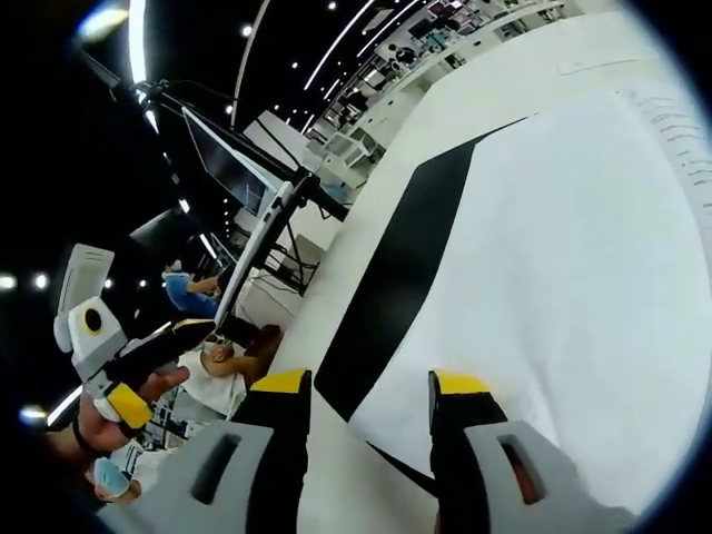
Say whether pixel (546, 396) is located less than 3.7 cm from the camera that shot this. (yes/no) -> no
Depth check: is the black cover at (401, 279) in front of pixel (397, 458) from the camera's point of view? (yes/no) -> no
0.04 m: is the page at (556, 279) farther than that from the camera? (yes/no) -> yes
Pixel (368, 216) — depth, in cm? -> 36
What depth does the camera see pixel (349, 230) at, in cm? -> 40
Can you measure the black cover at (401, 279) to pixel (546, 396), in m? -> 0.15
